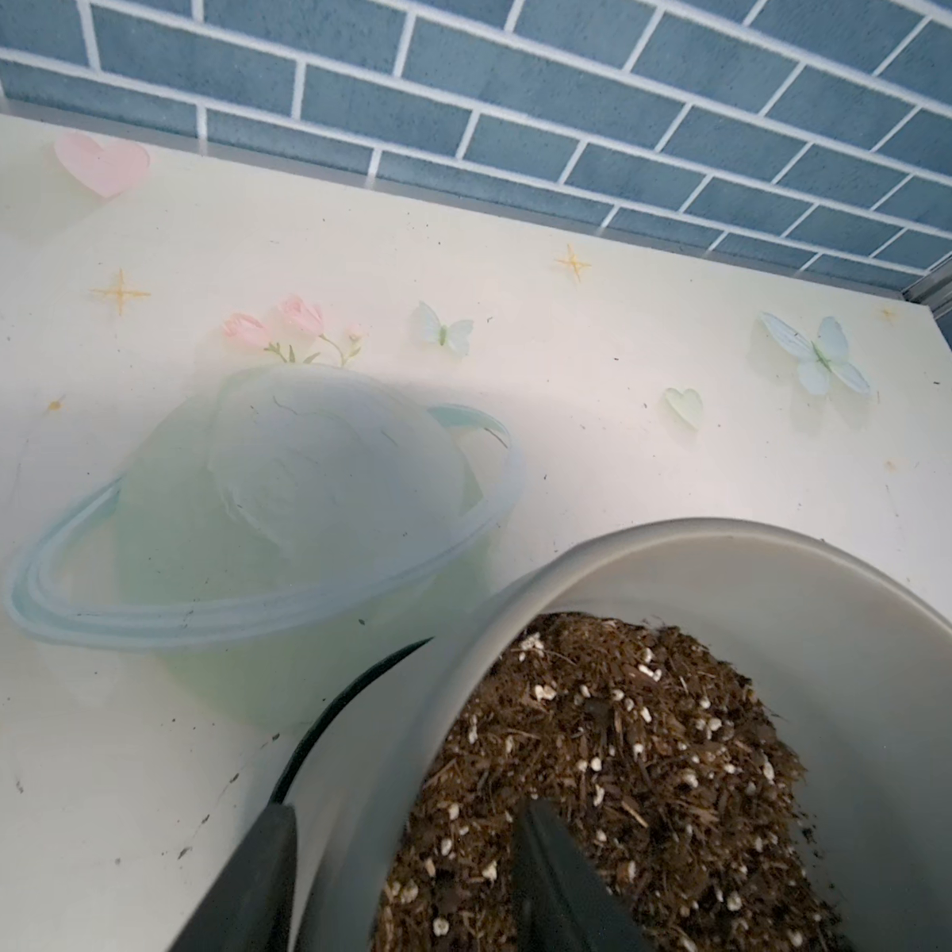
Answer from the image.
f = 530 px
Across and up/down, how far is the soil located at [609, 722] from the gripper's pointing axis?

5.8 cm to the right and 3.1 cm down

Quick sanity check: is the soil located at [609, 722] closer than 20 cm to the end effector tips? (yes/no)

yes

